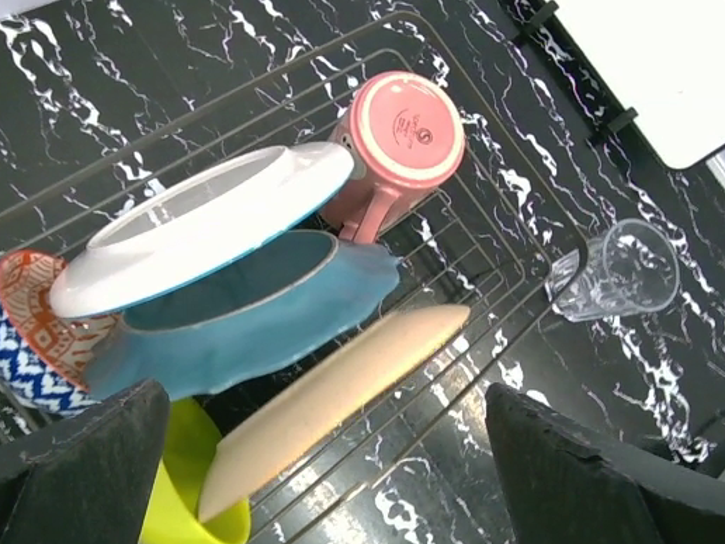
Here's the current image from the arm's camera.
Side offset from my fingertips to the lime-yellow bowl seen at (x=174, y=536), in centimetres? Should be 8.5 centimetres left.
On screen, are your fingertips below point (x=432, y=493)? No.
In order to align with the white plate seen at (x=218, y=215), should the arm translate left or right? From what I can see, left.
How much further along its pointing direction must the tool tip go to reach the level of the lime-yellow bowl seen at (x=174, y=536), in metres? Still 0.020 metres.
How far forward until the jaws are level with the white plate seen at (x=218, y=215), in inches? Roughly 5.2 inches.
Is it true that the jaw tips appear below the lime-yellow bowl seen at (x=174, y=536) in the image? No.
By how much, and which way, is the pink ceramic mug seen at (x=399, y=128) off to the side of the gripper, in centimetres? About 4.4 centimetres right.
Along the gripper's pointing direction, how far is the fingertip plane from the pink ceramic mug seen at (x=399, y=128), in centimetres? The pink ceramic mug seen at (x=399, y=128): 26.0 centimetres.
